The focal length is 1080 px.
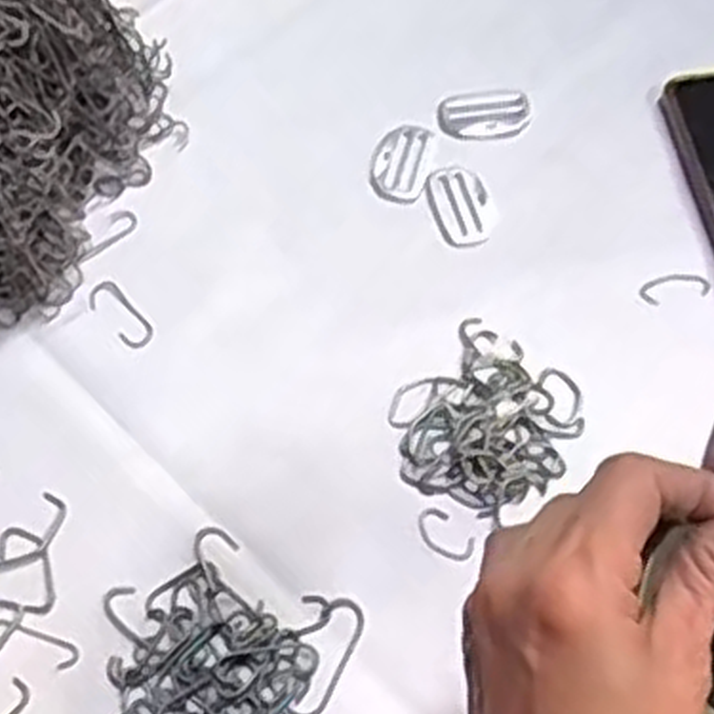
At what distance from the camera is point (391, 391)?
50.8 centimetres

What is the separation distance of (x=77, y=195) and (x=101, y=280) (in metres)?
0.050

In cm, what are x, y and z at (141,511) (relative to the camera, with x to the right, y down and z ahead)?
(-9.6, 6.9, 47.5)

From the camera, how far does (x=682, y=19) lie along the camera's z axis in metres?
0.631

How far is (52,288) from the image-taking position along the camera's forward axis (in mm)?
521

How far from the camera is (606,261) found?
1.774 ft

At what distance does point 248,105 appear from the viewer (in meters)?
0.580

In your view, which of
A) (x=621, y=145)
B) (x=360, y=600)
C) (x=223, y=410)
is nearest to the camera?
(x=360, y=600)

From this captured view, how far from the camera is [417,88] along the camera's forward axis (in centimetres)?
59.2

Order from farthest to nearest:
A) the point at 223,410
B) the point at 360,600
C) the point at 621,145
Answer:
the point at 621,145
the point at 223,410
the point at 360,600

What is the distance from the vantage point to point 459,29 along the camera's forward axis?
0.613 meters

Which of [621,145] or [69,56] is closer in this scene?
[69,56]

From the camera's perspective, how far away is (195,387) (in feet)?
1.661

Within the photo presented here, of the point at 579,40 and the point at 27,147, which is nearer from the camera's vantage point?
the point at 27,147

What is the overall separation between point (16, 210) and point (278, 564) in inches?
7.92

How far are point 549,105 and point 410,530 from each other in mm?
251

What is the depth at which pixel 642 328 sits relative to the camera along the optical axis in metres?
0.521

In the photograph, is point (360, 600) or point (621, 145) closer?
point (360, 600)

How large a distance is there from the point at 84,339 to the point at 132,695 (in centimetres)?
17.3

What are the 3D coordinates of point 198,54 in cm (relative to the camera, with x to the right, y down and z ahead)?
(-8.6, -16.4, 59.0)

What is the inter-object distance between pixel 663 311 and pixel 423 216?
0.126 meters

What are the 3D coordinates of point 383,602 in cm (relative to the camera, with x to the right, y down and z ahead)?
(1.1, 10.4, 45.5)

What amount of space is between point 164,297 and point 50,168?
8.1cm
